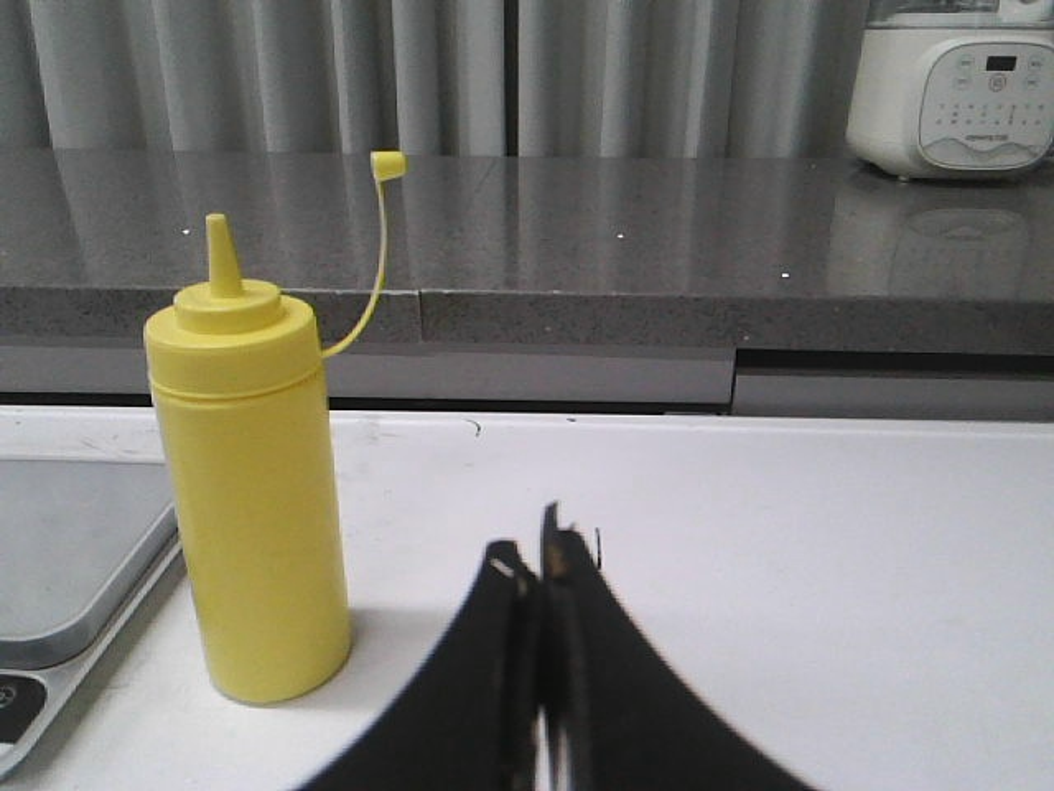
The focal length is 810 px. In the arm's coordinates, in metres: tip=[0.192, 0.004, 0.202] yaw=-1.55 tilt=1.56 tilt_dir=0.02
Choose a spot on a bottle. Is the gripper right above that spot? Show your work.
Bottle: at (233, 353)
Where the gripper would land: below the picture
Gap right in the picture ≈ -0.108 m
Gap up in the picture ≈ 0.173 m
Picture right, in the arm's axes = (cos(yaw), sin(yaw)) = (cos(-1.55), sin(-1.55)) = (0.021, -1.000)
Picture up, in the arm's axes = (-sin(yaw), cos(yaw)) = (1.000, 0.021)
Move = gap right × picture right + gap up × picture up = -0.108 × (0.021, -1.000) + 0.173 × (1.000, 0.021) = (0.171, 0.112) m
Goal = tip + move = (0.192, 0.004) + (0.171, 0.112) = (0.363, 0.116) m
Distance to move = √(0.171² + 0.112²) = 0.204 m
Lined up (within 0.02 m)? 0.204 ≥ 0.02, so no
